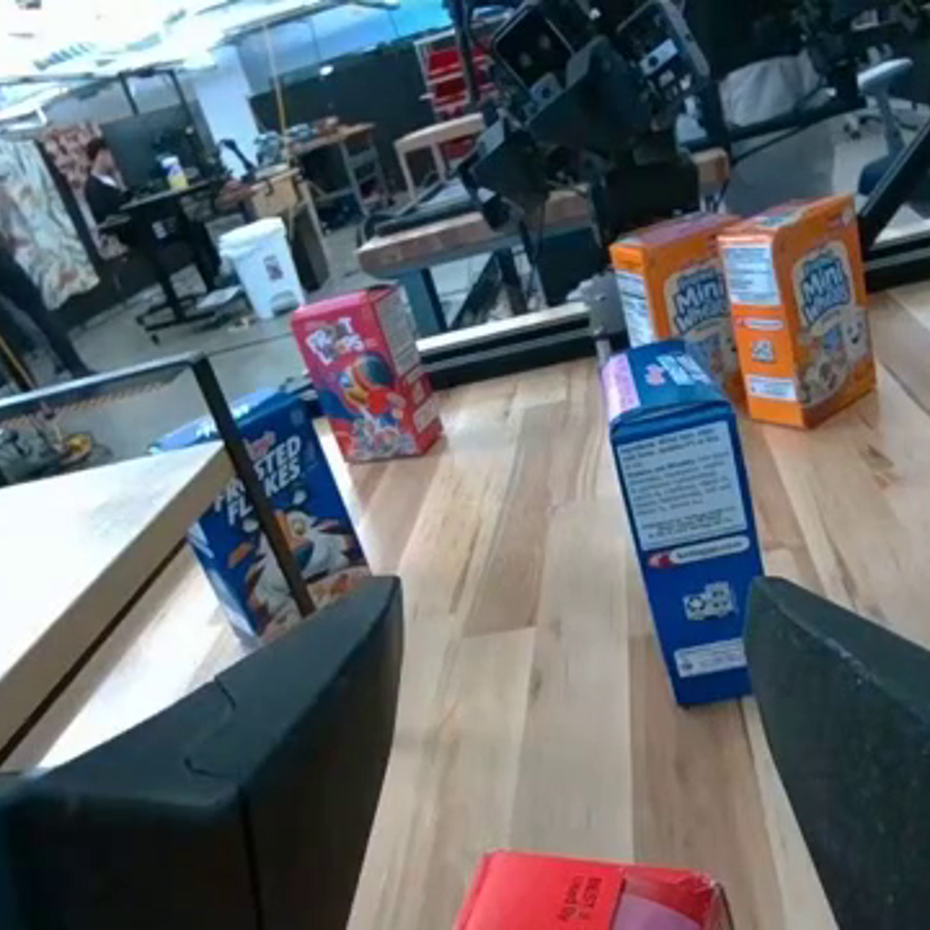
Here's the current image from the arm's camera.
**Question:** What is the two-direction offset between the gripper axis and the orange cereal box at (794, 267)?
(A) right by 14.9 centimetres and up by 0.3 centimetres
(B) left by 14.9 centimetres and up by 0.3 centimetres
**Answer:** A

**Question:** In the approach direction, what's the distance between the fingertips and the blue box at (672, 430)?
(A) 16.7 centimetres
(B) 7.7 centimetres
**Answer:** A

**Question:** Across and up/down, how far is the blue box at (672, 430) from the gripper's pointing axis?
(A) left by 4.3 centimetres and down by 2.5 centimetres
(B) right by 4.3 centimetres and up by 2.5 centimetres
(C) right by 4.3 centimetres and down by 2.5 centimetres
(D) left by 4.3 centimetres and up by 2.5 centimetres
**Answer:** C

